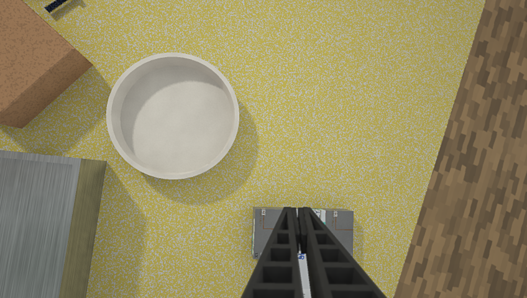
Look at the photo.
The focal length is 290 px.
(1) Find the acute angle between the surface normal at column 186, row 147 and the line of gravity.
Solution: Around 0 degrees.
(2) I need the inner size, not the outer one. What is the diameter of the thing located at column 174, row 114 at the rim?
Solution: Around 9.6 centimetres.
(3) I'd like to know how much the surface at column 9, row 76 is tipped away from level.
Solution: Around 0 degrees.
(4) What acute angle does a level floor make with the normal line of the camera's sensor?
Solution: Around 80 degrees.
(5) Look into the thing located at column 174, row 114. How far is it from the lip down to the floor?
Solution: Around 1.6 centimetres.
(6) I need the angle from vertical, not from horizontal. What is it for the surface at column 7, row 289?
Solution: Around 90 degrees.
